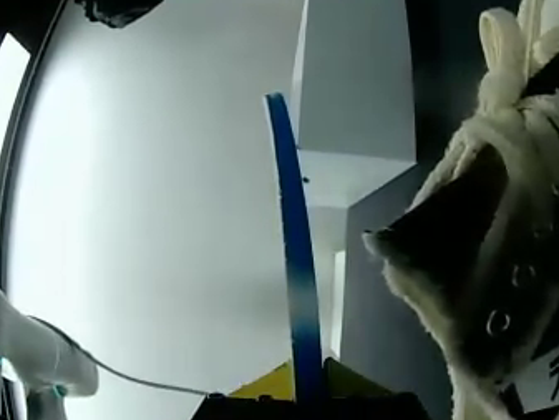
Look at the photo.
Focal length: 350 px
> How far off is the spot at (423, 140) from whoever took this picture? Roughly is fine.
Roughly 15in.
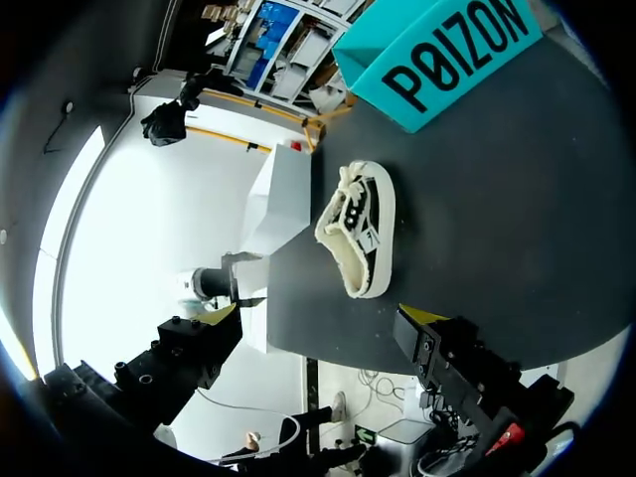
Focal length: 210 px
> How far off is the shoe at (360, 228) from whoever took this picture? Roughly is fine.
Roughly 13in.
